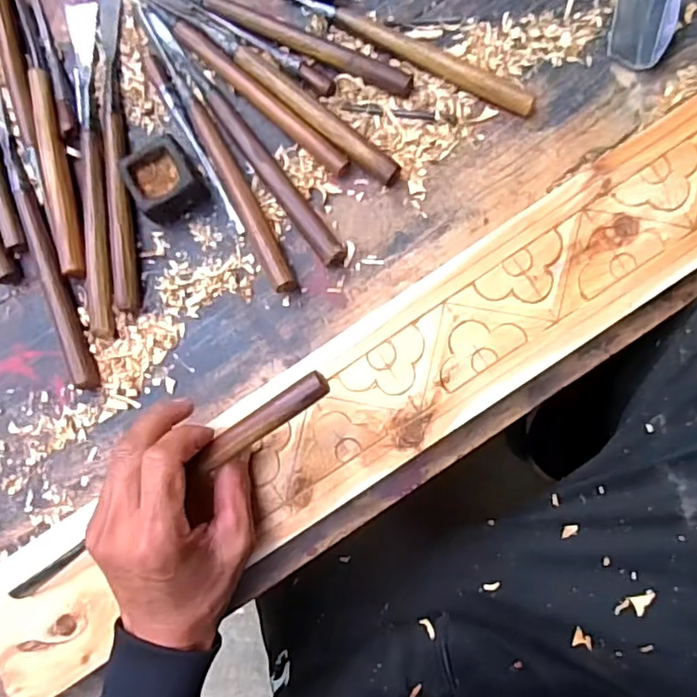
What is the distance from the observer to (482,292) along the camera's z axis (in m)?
0.404

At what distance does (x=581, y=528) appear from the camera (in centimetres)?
43.6

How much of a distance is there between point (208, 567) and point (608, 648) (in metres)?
0.291

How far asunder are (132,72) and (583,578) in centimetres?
51.9

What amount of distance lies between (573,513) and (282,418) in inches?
9.73

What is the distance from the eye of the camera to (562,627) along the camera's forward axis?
43.1cm

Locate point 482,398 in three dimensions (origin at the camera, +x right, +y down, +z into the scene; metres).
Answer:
(0.093, 0.036, 0.401)

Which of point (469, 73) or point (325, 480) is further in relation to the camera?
point (469, 73)

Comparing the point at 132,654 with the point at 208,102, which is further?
the point at 208,102

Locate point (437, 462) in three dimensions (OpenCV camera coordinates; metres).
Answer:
(0.066, 0.085, 0.422)

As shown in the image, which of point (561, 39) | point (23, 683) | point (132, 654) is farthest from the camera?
point (561, 39)

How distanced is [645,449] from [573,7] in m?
0.332

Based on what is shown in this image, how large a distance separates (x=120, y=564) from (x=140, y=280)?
0.726ft

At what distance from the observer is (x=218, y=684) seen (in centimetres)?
85.4

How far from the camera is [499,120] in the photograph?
1.477 feet

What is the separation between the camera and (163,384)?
453mm

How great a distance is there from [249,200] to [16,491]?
0.925 ft

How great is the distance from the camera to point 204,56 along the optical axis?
1.557ft

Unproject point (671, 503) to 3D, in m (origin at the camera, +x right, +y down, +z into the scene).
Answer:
(0.224, 0.108, 0.391)

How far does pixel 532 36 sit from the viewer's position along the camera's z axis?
457mm

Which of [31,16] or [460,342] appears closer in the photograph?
[460,342]

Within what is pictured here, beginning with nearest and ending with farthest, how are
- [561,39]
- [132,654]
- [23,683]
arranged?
[132,654]
[23,683]
[561,39]

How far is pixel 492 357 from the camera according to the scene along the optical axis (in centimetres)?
40.0
